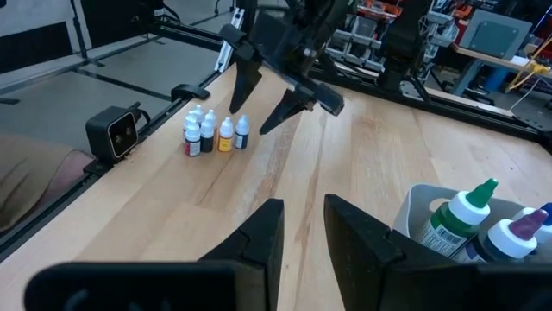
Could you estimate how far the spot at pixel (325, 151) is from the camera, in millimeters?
431 mm
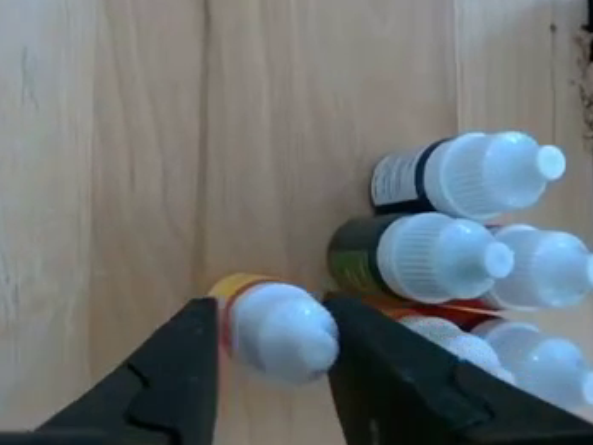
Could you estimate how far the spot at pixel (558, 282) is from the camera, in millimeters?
106 mm
